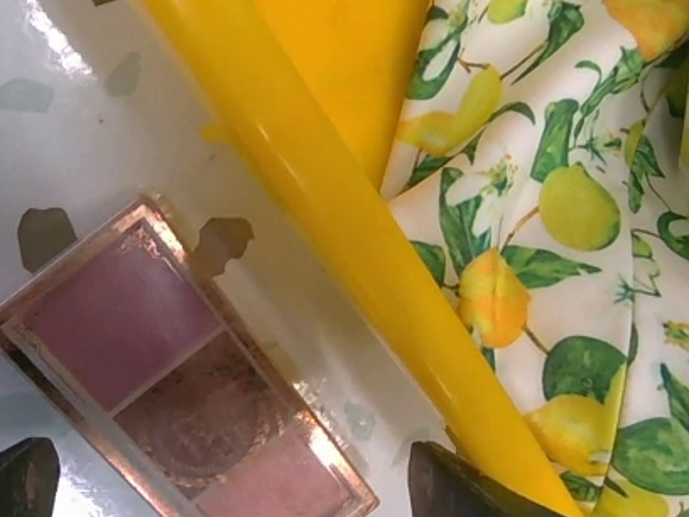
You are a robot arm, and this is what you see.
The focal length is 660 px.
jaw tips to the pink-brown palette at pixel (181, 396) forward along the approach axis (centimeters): 1.8
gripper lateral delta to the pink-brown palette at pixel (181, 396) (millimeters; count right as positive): -13
